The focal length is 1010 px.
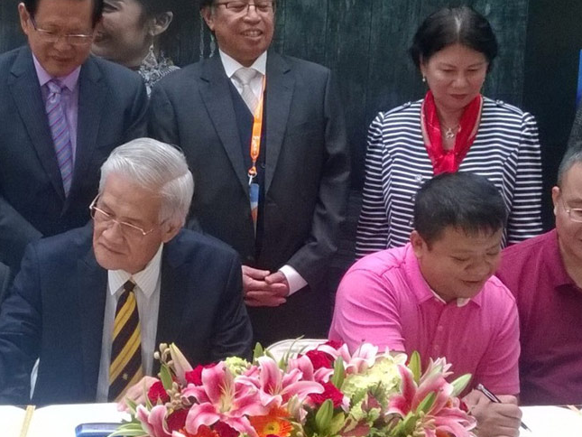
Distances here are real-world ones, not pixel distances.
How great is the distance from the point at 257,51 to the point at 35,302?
3.48 feet

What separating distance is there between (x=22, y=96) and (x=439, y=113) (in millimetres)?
1207

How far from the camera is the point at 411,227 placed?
287cm

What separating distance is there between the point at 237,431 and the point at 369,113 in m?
2.19

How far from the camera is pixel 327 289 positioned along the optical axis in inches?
132

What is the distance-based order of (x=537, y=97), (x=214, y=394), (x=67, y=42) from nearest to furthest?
1. (x=214, y=394)
2. (x=67, y=42)
3. (x=537, y=97)

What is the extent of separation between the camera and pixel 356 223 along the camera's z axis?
138 inches

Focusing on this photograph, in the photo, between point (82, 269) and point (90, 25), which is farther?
point (90, 25)

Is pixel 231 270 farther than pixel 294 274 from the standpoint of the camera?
No

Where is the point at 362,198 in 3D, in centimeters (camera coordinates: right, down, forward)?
(23, -7, 328)

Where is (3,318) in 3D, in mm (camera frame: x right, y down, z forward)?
(-685, 237, 2367)

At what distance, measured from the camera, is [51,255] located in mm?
2365

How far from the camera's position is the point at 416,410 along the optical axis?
1.63 meters

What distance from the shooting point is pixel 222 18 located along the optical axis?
295cm

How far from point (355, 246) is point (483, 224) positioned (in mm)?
1038

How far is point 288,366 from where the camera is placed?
1.67 meters

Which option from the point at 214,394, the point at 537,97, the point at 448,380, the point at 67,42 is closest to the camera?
the point at 214,394

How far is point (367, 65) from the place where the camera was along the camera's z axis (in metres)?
3.56

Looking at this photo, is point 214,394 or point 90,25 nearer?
point 214,394

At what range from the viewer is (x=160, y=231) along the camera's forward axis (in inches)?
89.9

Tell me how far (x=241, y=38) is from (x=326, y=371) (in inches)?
60.2

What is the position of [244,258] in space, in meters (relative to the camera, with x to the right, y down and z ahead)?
(-0.14, 0.12, 3.01)

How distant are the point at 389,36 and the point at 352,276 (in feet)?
4.73
